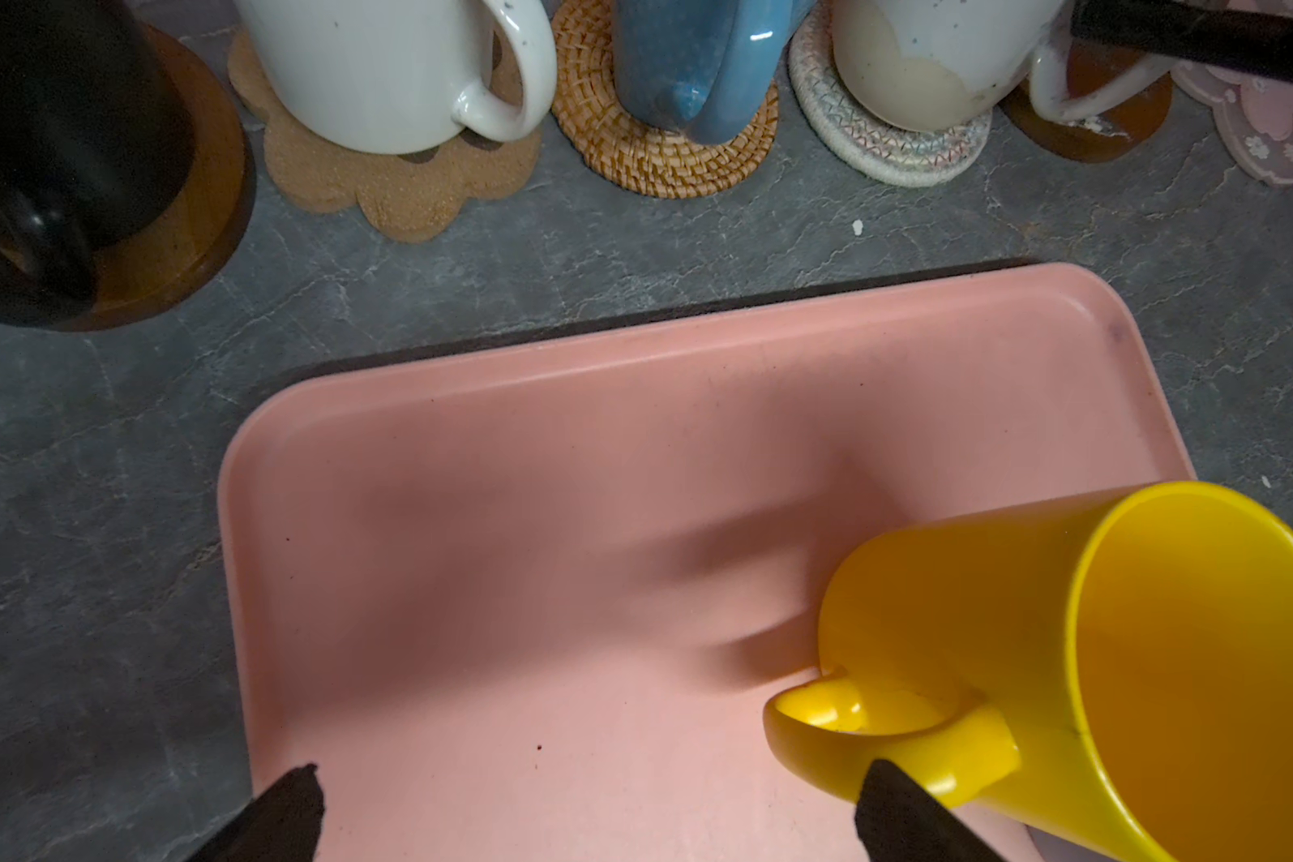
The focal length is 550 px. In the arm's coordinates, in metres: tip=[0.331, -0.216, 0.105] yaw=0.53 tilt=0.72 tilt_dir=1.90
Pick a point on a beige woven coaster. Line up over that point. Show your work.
Beige woven coaster: pixel (888, 143)
Spot straight below the gripper: (538, 715)
Gap right in the picture: about 0.159 m
Gap up in the picture: about 0.229 m
Picture right, in the arm's axes = (cos(yaw), sin(yaw)) = (cos(0.53), sin(0.53)) = (0.863, 0.506)
Picture up, in the arm's axes = (-sin(yaw), cos(yaw)) = (-0.506, 0.863)
Move = gap right * picture right + gap up * picture up = 0.159 * (0.863, 0.506) + 0.229 * (-0.506, 0.863) = (0.021, 0.278) m
New position = tip + move = (0.331, -0.216) + (0.021, 0.278) = (0.352, 0.062) m
Distance to move = sqrt(0.021^2 + 0.278^2) = 0.279 m
Lined up already (within 0.02 m)? 0.279 >= 0.02, so no
